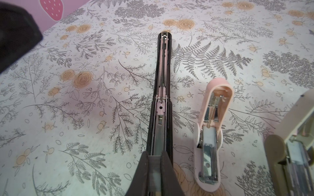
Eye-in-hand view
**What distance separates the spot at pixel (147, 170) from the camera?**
7.7 cm

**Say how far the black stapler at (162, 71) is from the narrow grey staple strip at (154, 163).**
12.5 cm

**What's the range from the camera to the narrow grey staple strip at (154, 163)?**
8.3 cm

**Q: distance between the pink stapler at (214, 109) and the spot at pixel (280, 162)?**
8.9 cm

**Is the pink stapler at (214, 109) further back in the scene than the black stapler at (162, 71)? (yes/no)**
No

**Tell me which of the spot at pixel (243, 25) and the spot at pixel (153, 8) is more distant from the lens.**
The spot at pixel (153, 8)

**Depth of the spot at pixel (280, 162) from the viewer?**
11.8 cm

